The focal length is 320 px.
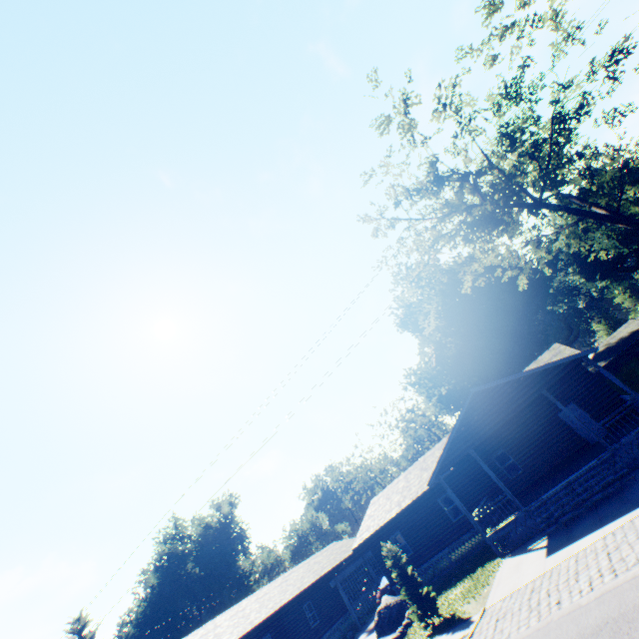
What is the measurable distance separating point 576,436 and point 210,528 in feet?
270

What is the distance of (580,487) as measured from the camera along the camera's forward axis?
47.0 feet

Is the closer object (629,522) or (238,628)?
(629,522)

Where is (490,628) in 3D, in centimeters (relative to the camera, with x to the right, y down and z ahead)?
(563, 1016, 1050)

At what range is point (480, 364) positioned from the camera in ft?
122

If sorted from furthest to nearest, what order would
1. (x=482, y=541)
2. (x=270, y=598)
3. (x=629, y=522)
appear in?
(x=270, y=598) > (x=482, y=541) > (x=629, y=522)

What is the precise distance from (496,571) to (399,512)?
28.8 feet

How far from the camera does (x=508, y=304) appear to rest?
42.3 metres

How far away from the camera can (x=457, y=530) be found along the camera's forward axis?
21812 mm

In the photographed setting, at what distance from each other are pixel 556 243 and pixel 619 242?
1042cm

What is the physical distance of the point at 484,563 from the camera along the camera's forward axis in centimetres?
1738

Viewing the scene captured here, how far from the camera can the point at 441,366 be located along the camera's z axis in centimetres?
4038

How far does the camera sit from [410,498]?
75.6ft

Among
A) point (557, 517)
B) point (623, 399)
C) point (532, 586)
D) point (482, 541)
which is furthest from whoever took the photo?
point (482, 541)

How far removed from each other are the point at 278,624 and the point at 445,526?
50.4 feet

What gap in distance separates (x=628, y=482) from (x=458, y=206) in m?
14.5

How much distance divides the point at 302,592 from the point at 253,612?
470 centimetres

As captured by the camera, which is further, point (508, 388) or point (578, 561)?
point (508, 388)

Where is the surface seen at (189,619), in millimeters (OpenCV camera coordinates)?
(-25501, 58721, 62531)

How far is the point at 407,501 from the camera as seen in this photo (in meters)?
23.0

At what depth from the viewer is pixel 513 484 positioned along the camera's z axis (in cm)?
2048

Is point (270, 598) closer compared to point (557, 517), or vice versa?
point (557, 517)

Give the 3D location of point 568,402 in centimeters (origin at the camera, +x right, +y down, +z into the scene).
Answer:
(1534, 513, 1967)
